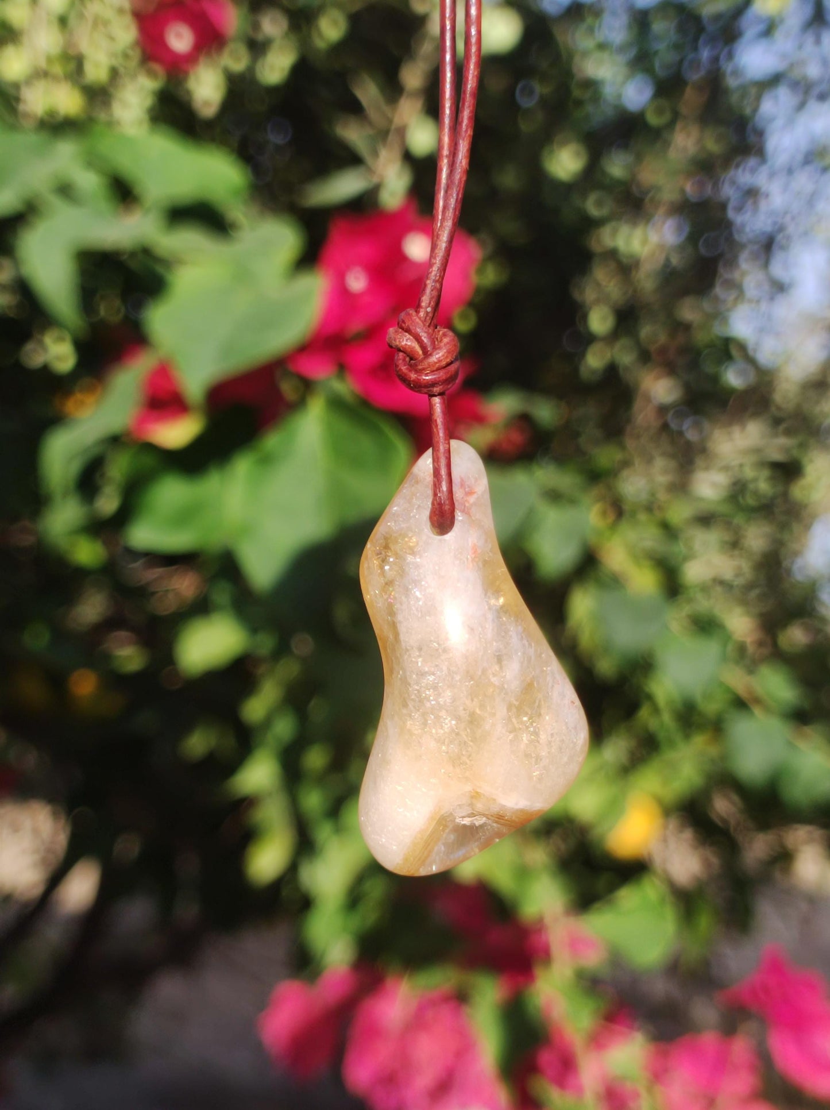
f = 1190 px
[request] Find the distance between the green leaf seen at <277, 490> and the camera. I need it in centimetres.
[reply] The camera is 27.8 centimeters from the green leaf seen at <277, 490>.
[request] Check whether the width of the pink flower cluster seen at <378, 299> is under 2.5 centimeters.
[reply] no
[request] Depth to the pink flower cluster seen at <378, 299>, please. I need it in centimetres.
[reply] It's about 30.0 centimeters away.
